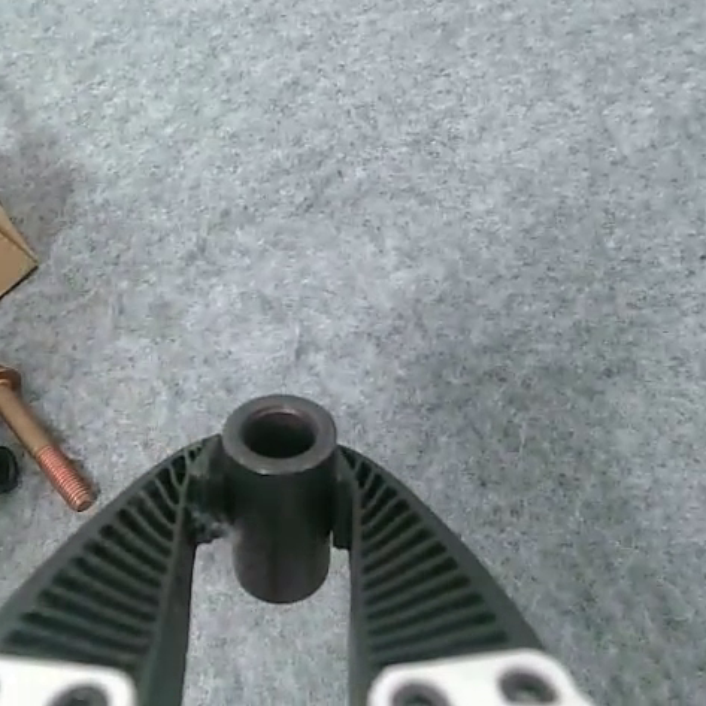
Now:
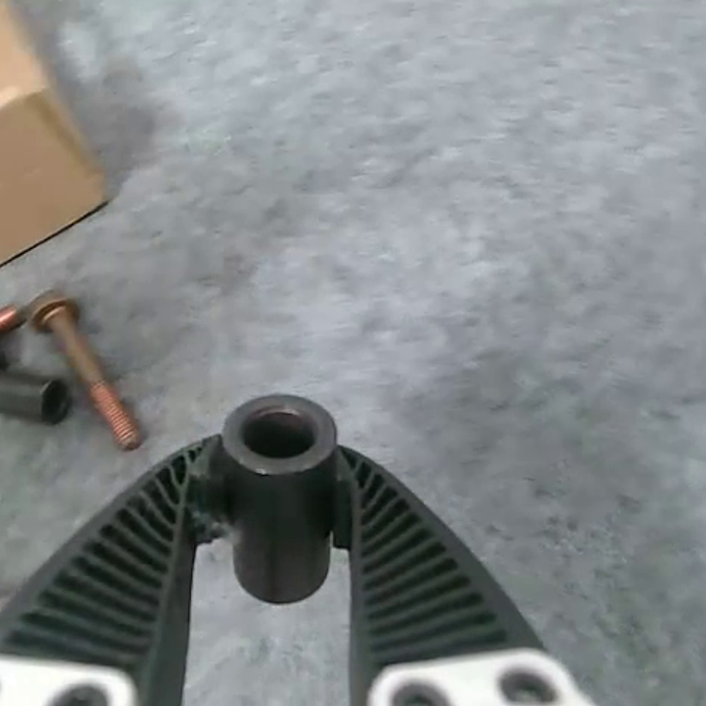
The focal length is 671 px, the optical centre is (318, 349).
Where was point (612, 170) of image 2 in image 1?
[509, 167]
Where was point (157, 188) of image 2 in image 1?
[82, 248]
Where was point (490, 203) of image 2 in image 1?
[400, 215]
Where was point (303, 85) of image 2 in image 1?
[211, 129]
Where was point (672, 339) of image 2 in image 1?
[586, 318]
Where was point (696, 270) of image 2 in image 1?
[599, 250]
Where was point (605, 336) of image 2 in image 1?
[523, 325]
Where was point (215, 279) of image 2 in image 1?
[148, 327]
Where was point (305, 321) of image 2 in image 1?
[239, 355]
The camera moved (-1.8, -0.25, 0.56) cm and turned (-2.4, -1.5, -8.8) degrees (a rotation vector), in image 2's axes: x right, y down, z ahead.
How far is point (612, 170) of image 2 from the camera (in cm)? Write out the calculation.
In image 1: (509, 167)
Lens distortion: small
With the camera's turn undone = (509, 167) rotated by (2.4, 1.5, 8.8) degrees = (559, 168)
Disparity in x = 559 - 612 = -53 px
Pixels from centre = 559 - 318 = 241 px
Depth = (focal length × move right - pixels from centre × move ahead) / disparity = (671 × (-1.8) - 241 × 0.56) / (-53) = (-1207.8 - 134.96) / (-53) = -1342.76 / (-53) = 25.3 cm
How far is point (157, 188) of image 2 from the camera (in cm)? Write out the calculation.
In image 1: (82, 248)
Lens distortion: small
With the camera's turn undone = (82, 248) rotated by (2.4, 1.5, 8.8) degrees = (120, 186)
Disparity in x = 120 - 157 = -37 px
Pixels from centre = 120 - 318 = -198 px
Depth = (focal length × move right - pixels from centre × move ahead) / disparity = (671 × (-1.8) - (-198) × 0.56) / (-37) = (-1207.8 - (-110.88)) / (-37) = -1096.92 / (-37) = 29.6 cm
